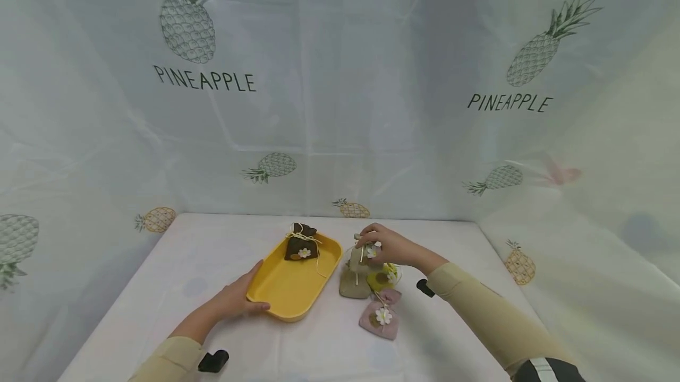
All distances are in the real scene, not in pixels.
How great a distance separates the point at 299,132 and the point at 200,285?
46.7 cm

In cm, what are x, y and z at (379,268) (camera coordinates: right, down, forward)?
(8.7, 18.7, 52.4)

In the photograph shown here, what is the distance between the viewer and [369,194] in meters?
0.733

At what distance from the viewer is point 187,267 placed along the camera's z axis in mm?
616

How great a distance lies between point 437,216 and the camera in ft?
2.669

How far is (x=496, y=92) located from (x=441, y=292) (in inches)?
16.94

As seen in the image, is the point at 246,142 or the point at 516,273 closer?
the point at 246,142

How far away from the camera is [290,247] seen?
643 millimetres

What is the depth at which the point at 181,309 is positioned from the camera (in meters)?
0.535

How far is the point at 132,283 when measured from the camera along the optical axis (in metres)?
0.585

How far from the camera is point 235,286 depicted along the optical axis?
510 millimetres

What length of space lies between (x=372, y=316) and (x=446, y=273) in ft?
0.735

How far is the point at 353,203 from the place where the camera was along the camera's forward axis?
0.757m

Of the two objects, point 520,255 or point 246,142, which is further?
point 520,255

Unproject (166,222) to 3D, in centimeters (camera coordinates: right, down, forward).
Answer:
(-52.2, 10.6, 73.1)

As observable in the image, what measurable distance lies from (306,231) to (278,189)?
160 mm

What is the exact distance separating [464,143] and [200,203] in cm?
77.0

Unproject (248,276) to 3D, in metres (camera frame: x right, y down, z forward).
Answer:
(-0.200, 0.210, 0.531)

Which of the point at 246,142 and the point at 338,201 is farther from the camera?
the point at 338,201

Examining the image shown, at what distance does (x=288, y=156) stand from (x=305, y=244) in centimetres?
25.3

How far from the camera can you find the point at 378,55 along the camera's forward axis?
0.440m
